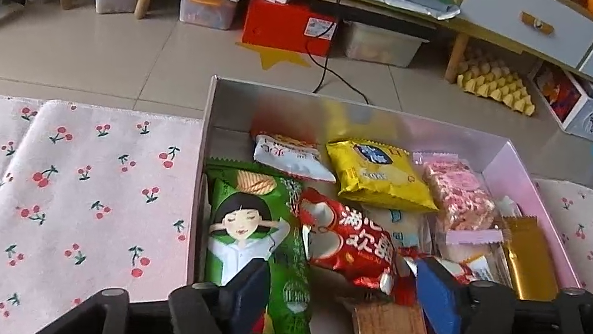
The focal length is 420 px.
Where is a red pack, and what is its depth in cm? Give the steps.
Pixel: (352, 236)
Endpoints: (298, 219), (395, 267)
Size in the image = sqrt((395 - 298)**2 + (267 - 219)**2) = 108 px
Physical size ~ 5.4 cm
Distance = focal length * physical size / size in the image = 420 * 5.4 / 108 = 21.0 cm
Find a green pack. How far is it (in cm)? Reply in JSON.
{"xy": [252, 230], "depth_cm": 18.4}
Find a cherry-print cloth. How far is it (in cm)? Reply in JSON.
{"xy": [40, 208], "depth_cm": 19.4}
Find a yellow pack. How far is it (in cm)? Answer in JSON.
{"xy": [380, 172], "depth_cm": 25.7}
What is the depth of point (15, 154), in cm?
20.9
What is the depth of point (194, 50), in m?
0.88
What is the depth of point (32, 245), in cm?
17.7
